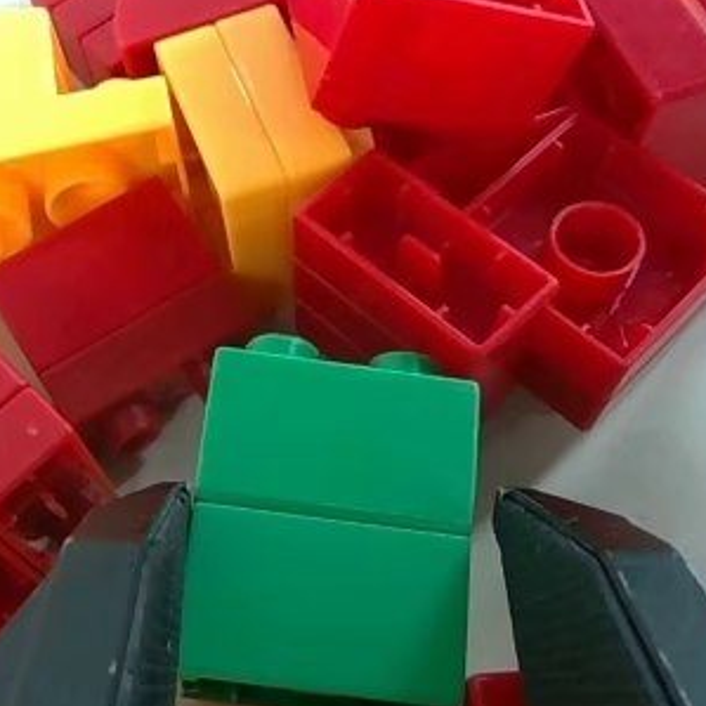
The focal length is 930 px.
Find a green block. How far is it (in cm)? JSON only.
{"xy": [329, 610], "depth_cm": 10.7}
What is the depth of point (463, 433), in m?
0.12
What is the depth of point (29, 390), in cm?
10.9
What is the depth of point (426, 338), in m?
0.11
